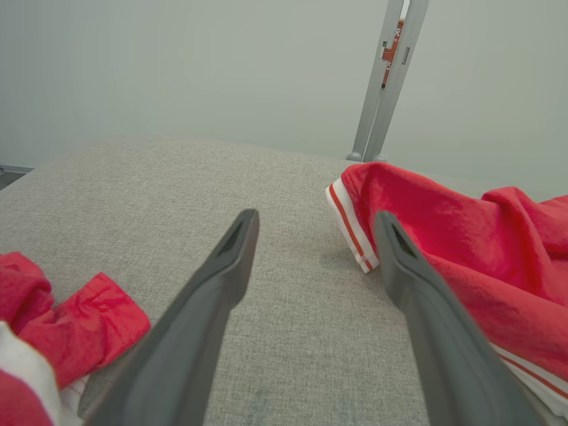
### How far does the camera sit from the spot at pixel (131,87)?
709 mm

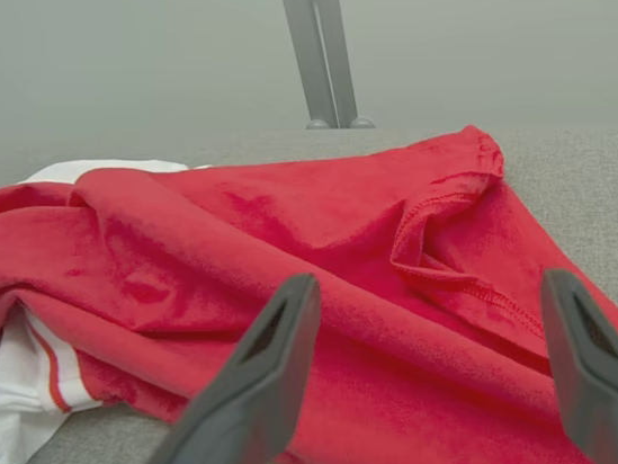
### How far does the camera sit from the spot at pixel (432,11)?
716 mm

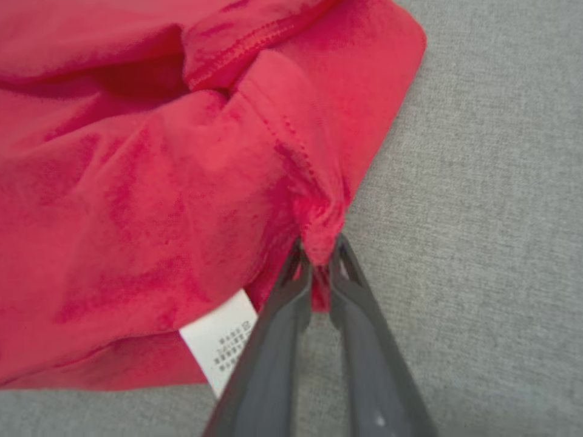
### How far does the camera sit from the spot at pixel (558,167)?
118 mm

